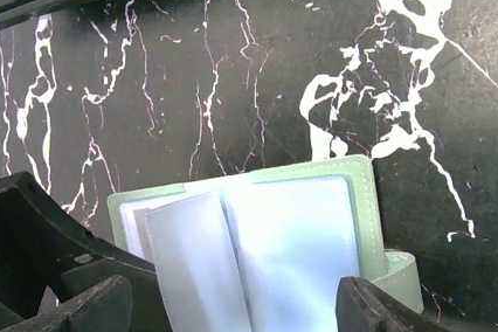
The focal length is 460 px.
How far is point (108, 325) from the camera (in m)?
0.12
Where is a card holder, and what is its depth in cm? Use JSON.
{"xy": [286, 257], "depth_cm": 21.1}
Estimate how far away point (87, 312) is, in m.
0.11
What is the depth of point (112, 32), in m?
0.25
